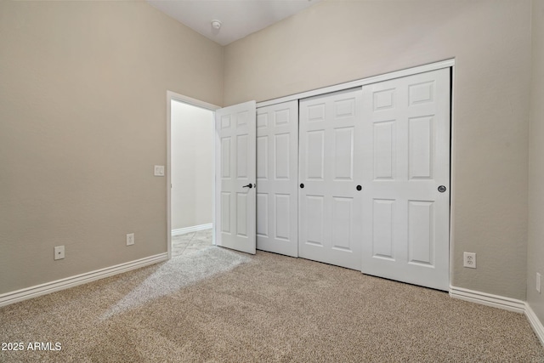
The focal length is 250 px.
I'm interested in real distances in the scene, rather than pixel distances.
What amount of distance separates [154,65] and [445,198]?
3366 mm

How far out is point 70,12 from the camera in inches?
90.0

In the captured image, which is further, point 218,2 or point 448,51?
point 218,2

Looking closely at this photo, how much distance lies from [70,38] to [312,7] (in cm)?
253

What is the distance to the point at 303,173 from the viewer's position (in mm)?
3092

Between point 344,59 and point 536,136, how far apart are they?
1.77 meters

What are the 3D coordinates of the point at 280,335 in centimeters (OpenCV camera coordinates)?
(5, 97, 157)

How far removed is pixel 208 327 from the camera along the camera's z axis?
65.2 inches

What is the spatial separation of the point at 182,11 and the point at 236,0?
70 centimetres

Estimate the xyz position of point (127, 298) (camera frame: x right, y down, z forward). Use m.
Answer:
(-1.20, 0.97, 2.07)

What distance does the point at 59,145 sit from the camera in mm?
2236

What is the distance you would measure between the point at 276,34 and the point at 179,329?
338 cm

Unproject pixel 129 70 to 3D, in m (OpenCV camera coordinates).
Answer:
(-1.55, -1.21, 2.72)

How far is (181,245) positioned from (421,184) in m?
3.28

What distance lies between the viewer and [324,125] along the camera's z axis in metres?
2.91

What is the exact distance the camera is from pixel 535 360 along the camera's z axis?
1371 mm

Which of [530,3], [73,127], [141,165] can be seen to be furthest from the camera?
[141,165]

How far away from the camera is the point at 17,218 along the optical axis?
6.62 feet

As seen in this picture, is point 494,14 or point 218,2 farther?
point 218,2

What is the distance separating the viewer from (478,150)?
202cm

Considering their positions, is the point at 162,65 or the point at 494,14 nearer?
the point at 494,14

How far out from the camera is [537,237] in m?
1.65

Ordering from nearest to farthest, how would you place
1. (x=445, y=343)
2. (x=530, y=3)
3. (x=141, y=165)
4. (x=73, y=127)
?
(x=445, y=343)
(x=530, y=3)
(x=73, y=127)
(x=141, y=165)
